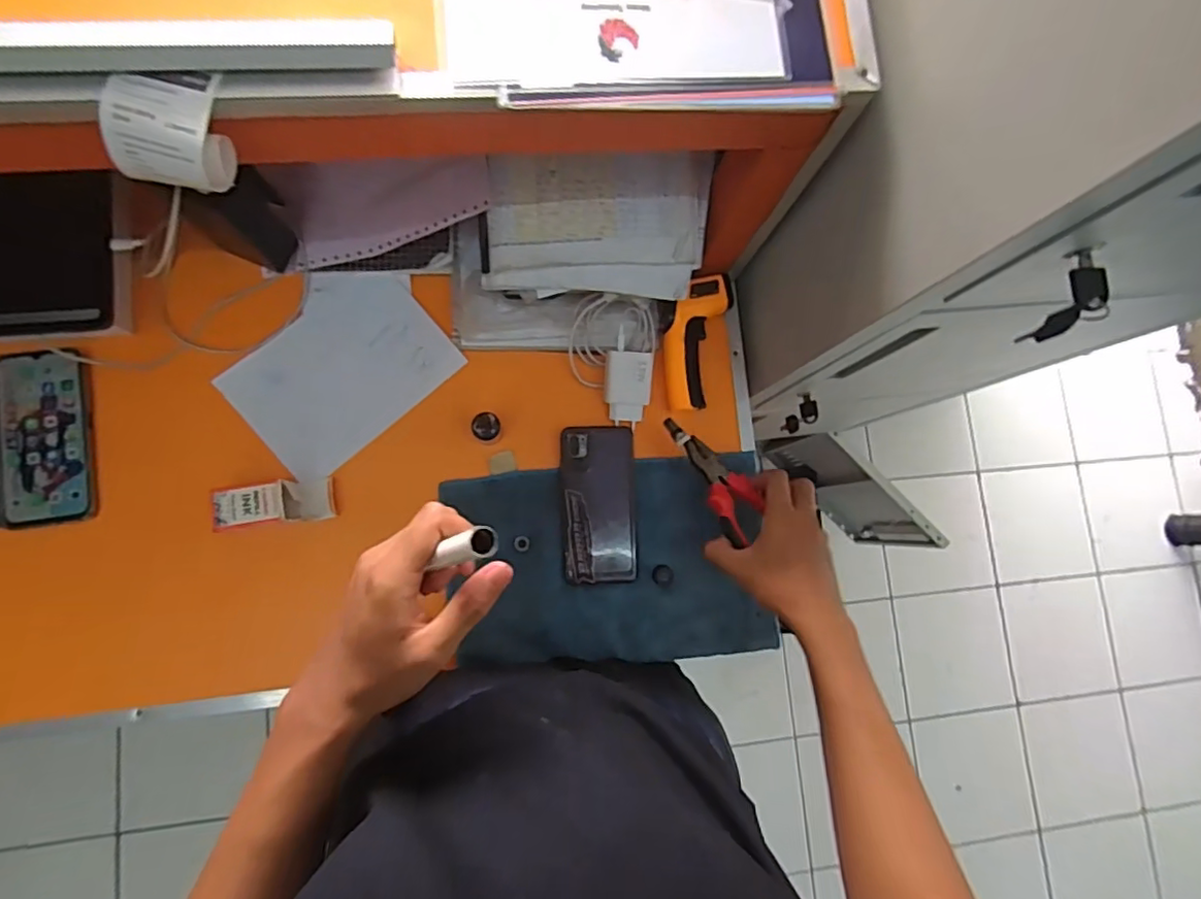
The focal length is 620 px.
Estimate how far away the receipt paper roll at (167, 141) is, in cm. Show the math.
Opposite edges: (103, 142), (232, 142)
Actual size ≈ 7.7 cm
Size in the image = 232 - 103 = 129 px
Depth = focal length * actual size / size in the image = 620 * 7.7 / 129 = 37.0 cm
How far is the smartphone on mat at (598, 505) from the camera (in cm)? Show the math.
Opposite edges: (595, 426), (600, 583)
Actual size ≈ 16.5 cm
Size in the image = sqrt((600 - 595)^2 + (583 - 426)^2) = 157 px
Depth = focal length * actual size / size in the image = 620 * 16.5 / 157 = 65.2 cm
